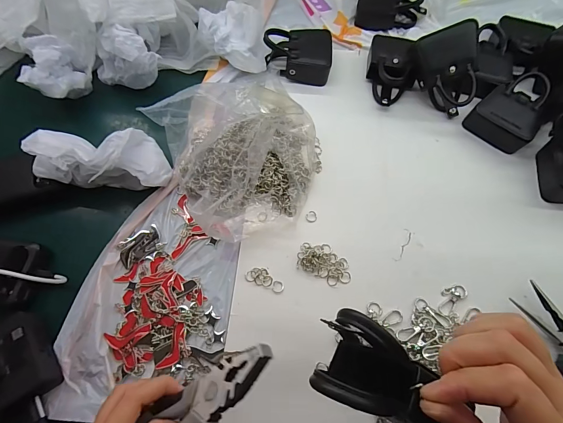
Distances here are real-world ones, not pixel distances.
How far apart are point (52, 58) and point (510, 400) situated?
0.559m

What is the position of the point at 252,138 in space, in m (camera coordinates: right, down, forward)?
(-0.035, -0.089, 0.371)

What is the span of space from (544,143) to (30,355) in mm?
619

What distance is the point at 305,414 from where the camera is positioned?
0.290m

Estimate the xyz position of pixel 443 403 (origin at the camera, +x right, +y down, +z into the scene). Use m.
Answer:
(0.081, 0.096, 0.153)

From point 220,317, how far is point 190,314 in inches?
1.24

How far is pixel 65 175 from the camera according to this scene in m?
0.353

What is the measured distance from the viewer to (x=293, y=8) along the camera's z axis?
1.706 feet

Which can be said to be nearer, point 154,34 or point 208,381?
point 208,381

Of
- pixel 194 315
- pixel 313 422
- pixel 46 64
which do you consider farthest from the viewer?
pixel 46 64

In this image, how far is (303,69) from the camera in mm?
435

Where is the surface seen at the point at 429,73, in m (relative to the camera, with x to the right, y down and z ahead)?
(0.187, -0.174, 0.385)

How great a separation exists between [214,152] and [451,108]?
0.323 meters

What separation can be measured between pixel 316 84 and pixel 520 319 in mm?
383

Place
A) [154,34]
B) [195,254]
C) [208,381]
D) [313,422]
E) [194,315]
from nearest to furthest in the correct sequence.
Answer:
[208,381] < [313,422] < [194,315] < [195,254] < [154,34]

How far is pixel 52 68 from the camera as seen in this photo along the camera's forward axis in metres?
0.406

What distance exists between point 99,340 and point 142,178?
0.571 ft

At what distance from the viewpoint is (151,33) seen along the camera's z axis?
45.7cm

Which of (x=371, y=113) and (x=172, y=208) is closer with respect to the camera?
(x=172, y=208)

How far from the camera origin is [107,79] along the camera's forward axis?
0.438m

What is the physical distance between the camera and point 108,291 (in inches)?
13.18

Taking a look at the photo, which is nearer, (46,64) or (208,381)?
(208,381)

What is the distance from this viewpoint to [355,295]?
331 mm
